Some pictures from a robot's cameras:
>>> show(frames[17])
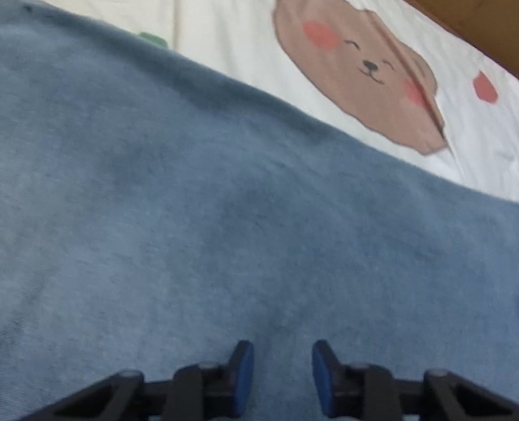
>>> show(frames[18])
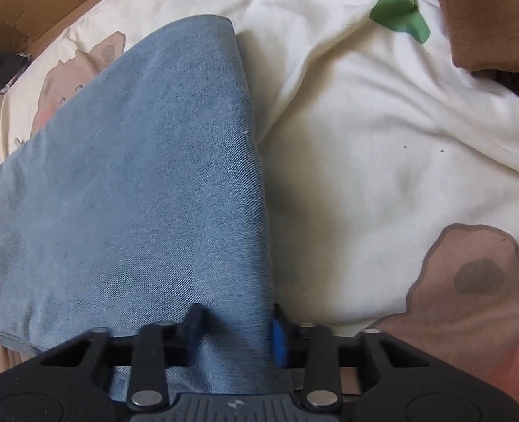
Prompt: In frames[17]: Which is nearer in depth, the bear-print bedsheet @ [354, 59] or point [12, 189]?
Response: point [12, 189]

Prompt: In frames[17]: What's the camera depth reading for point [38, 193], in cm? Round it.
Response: 16

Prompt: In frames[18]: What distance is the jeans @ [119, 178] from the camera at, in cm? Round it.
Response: 19

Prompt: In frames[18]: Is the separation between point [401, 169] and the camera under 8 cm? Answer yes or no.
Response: No

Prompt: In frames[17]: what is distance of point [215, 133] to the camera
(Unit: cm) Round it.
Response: 22

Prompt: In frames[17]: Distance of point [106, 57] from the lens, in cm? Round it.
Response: 20

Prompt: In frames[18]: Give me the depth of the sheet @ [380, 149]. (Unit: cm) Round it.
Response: 17

